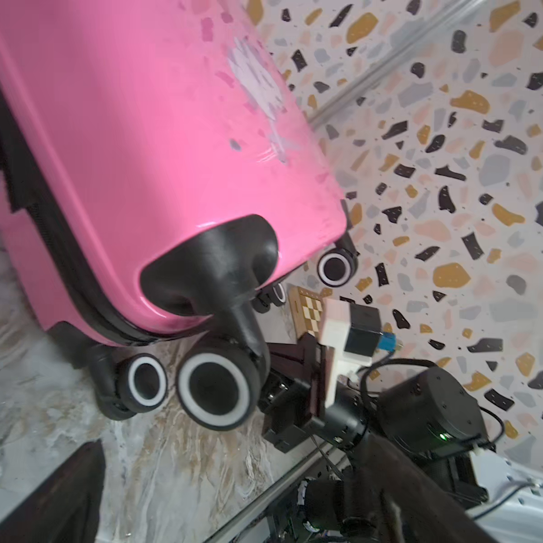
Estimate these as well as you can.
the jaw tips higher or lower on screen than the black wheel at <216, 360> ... Lower.
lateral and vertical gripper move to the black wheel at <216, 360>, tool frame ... Left by 13 millimetres, down by 39 millimetres.
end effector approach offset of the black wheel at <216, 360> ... 86 millimetres.
